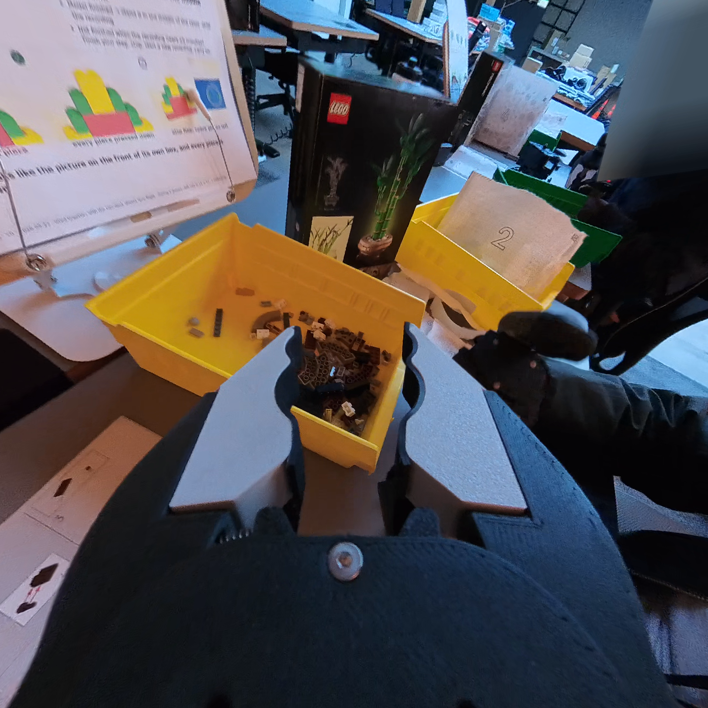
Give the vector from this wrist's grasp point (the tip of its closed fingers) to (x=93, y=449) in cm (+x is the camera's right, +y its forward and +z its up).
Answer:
(-24.4, 12.7, -10.4)

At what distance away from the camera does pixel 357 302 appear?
410 mm

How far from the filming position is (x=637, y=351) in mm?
1063

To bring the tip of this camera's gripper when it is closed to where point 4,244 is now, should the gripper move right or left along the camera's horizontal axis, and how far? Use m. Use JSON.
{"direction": "left", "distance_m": 0.247}

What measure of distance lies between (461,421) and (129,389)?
36.2cm

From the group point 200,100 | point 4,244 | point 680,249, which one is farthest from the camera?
point 680,249

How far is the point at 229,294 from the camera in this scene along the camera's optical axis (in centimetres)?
43.6

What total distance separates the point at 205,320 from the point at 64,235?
0.567 feet

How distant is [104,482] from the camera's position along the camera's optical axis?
26.6cm

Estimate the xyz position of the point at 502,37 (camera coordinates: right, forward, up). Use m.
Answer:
(2.378, 4.758, 5.065)

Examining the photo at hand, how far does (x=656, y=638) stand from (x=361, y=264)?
1.904ft

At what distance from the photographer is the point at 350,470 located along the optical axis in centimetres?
33.2

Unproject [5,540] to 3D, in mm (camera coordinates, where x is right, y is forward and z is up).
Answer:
(-268, 228, -143)

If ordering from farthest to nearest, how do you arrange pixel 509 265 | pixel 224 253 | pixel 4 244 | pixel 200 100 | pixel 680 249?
pixel 680 249 > pixel 509 265 > pixel 224 253 > pixel 200 100 > pixel 4 244

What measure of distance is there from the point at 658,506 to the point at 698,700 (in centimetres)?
21.5

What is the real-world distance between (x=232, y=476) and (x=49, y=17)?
1.123 feet

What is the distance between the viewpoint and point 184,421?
0.082 m

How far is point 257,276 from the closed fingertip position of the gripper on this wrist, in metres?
0.330

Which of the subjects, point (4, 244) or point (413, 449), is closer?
point (413, 449)

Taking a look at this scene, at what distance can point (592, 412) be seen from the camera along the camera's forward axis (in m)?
0.367

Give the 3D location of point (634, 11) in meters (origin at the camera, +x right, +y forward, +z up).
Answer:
(3.857, 4.091, 4.720)

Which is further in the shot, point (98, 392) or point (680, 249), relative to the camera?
point (680, 249)

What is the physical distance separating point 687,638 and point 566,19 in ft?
24.549

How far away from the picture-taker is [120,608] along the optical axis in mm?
48

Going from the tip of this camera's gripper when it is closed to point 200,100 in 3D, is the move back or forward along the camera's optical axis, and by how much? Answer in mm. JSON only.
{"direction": "forward", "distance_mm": 138}

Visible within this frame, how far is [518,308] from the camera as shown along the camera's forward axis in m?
0.481

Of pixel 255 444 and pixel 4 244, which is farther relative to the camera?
pixel 4 244
